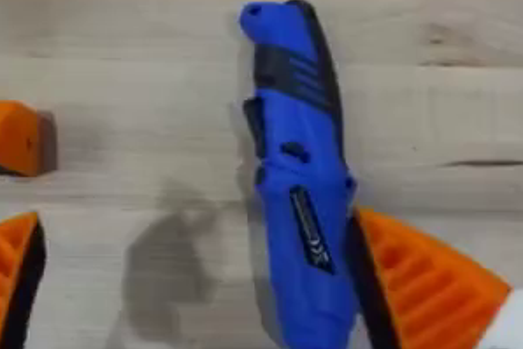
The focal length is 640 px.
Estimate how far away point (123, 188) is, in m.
0.392
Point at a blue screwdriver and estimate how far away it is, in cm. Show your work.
Pixel: (292, 111)
Edge pixels: (264, 206), (354, 192)
Size in the image = sqrt((354 - 264)^2 + (206 - 192)^2) = 91 px
Physical size ≈ 5.1 cm
Depth = focal length * physical size / size in the image = 640 * 5.1 / 91 = 35.9 cm
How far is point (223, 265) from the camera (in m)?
0.386
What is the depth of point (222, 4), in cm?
39.7
